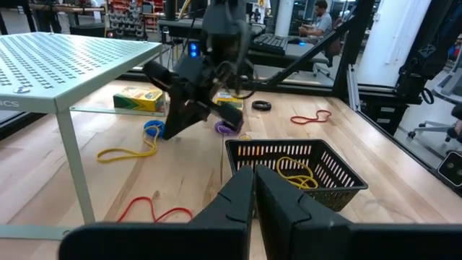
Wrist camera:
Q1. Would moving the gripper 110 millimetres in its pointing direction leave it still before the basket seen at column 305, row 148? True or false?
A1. True

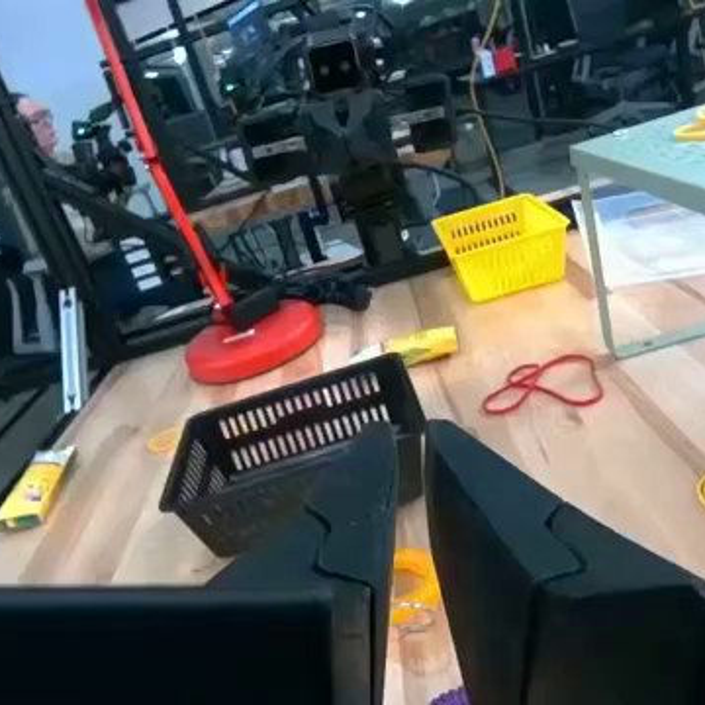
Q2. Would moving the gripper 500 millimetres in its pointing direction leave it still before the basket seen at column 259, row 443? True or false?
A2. False

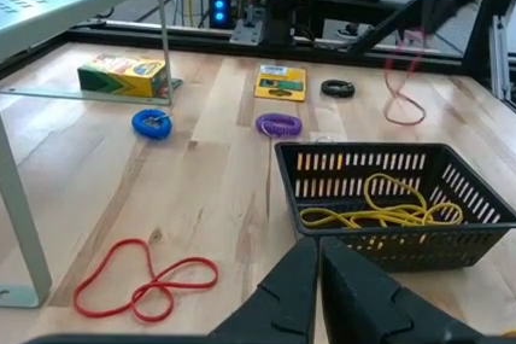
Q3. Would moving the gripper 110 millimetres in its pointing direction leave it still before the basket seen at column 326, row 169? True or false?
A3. True

